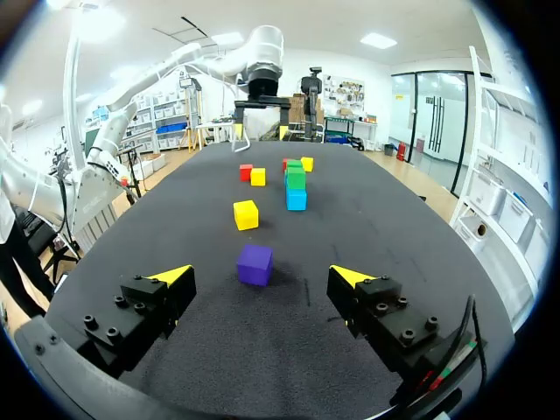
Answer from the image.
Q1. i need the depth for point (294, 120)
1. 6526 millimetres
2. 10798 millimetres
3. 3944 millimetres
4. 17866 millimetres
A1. 3. 3944 millimetres

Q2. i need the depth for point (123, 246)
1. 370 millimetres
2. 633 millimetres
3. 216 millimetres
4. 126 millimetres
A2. 3. 216 millimetres

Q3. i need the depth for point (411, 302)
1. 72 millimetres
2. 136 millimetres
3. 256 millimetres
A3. 2. 136 millimetres

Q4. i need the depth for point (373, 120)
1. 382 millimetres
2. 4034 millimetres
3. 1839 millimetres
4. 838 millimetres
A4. 2. 4034 millimetres

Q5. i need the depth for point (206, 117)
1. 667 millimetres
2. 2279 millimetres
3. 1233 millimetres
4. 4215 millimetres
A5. 4. 4215 millimetres

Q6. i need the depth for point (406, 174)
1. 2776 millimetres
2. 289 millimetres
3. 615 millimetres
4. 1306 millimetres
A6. 1. 2776 millimetres

